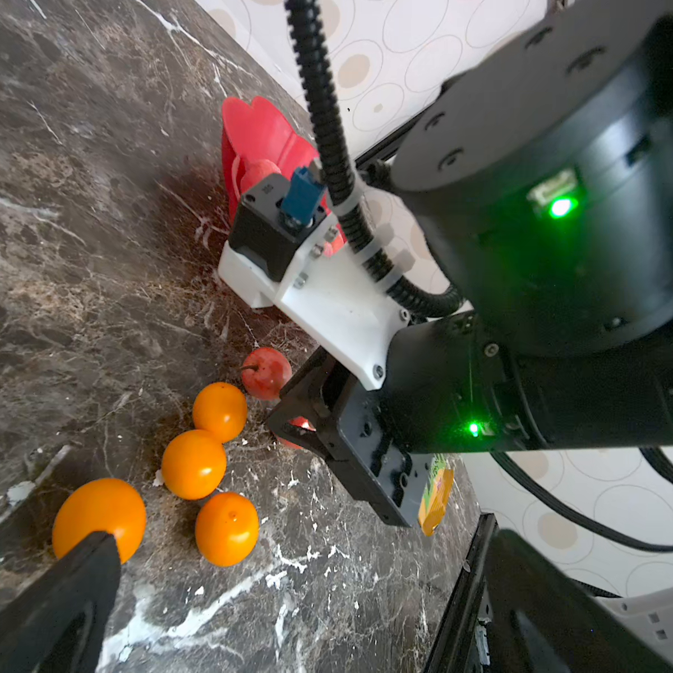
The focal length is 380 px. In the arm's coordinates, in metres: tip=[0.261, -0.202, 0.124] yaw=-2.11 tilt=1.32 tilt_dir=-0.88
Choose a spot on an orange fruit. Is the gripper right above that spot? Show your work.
Orange fruit: pixel (97, 518)
Going straight down, the gripper lands at: (69, 590)
Error right in the picture ~ -0.011 m (as if seen from straight overhead; perspective puts the point's pixel right of the landing spot)
Error up in the picture ~ 0.019 m
Picture right, in the arm's axes = (cos(yaw), sin(yaw)) = (cos(-2.11), sin(-2.11)) = (-0.513, -0.858)
Picture up, in the arm's axes = (-sin(yaw), cos(yaw)) = (0.858, -0.513)
Move = error right * picture right + error up * picture up = -0.011 * (-0.513, -0.858) + 0.019 * (0.858, -0.513) = (0.022, 0.000) m
New position = tip + move = (0.261, -0.202) + (0.022, 0.000) = (0.283, -0.202) m
Length of the move = sqrt(0.022**2 + 0.000**2) = 0.022 m
Lined up (within 0.02 m)? 0.022 >= 0.02, so no
